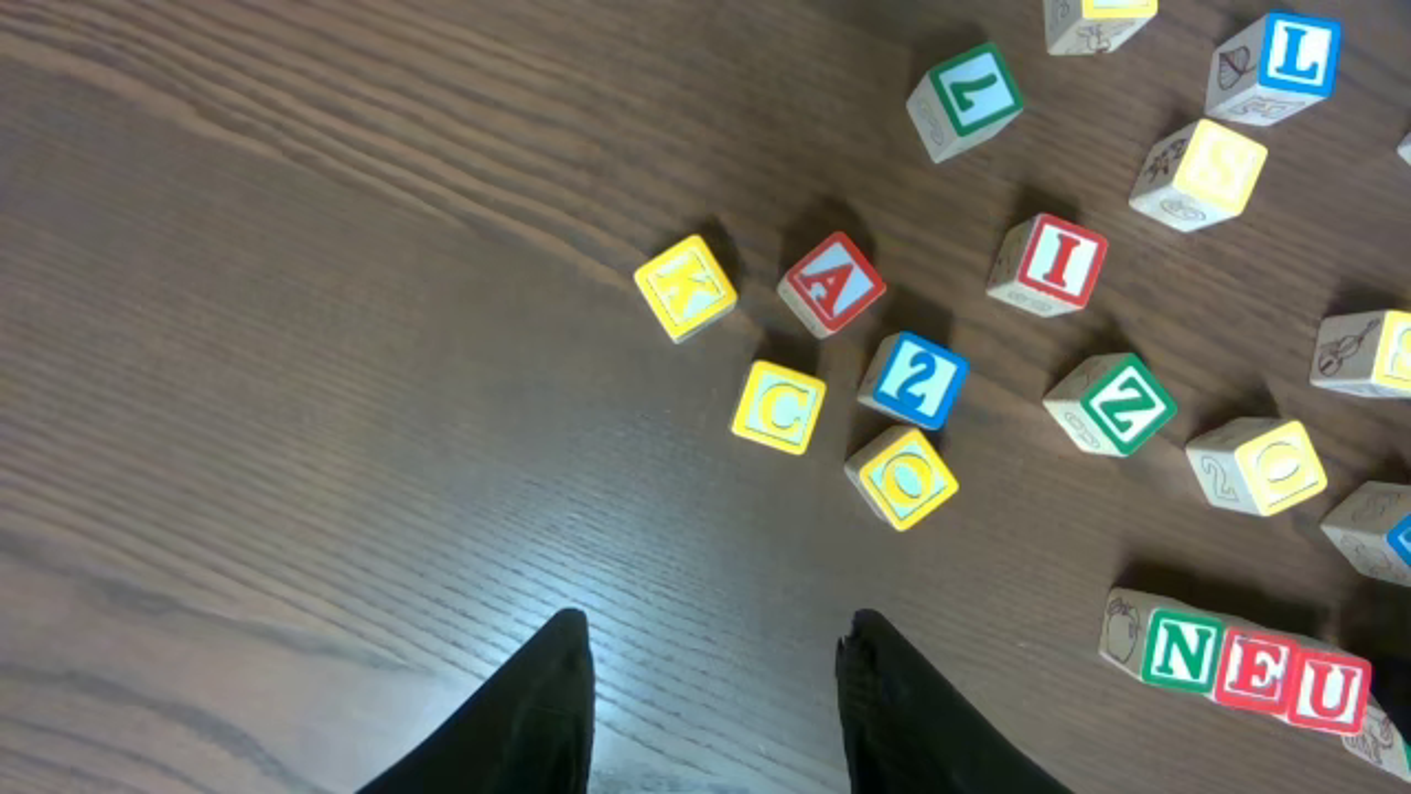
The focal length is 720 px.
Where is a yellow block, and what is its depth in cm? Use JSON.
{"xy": [684, 283], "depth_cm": 27.3}
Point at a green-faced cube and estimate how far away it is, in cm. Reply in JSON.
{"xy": [962, 106], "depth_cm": 27.6}
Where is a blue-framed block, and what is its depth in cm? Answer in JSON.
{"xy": [1319, 89], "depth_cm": 27.9}
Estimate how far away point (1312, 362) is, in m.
0.31
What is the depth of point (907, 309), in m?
0.30
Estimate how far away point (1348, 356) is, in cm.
29.1
